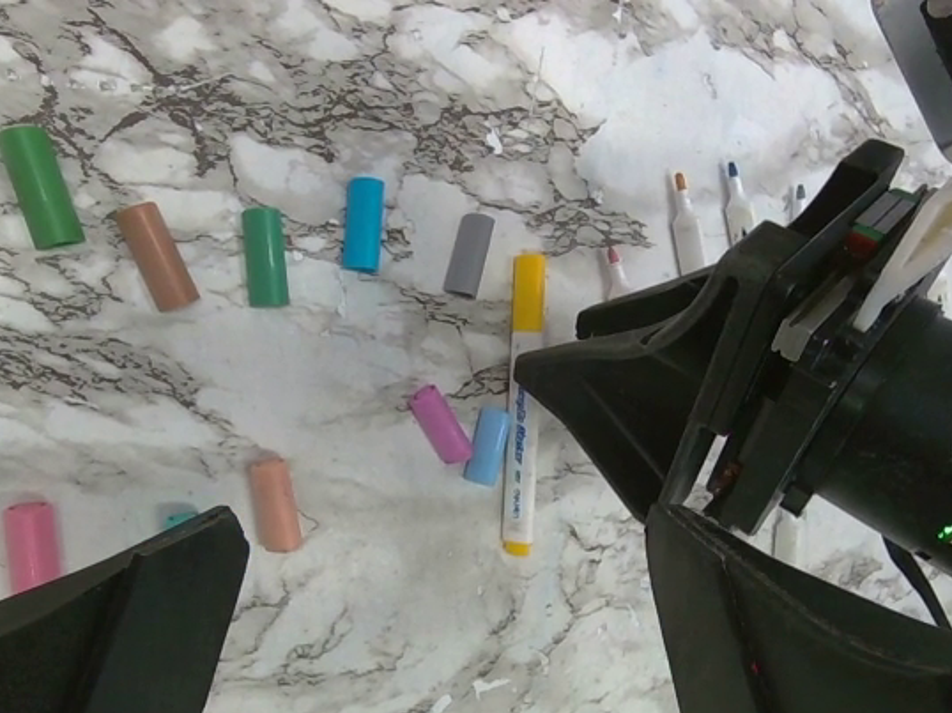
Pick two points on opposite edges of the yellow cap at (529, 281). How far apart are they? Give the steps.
Real span ≈ 3.1 cm
Opposite edges: (529, 253), (529, 331)
Span in the image = 331 − 253 = 78 px
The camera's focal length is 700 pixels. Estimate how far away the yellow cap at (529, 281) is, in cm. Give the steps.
Depth = focal length × real span ÷ span in the image = 700 × 3.1 ÷ 78 = 27.8 cm
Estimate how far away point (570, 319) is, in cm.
29.7
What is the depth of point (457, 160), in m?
0.258
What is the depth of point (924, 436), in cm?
16.3
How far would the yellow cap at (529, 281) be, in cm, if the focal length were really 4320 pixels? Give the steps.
Depth = focal length × real span ÷ span in the image = 4320 × 3.1 ÷ 78 = 171.7 cm
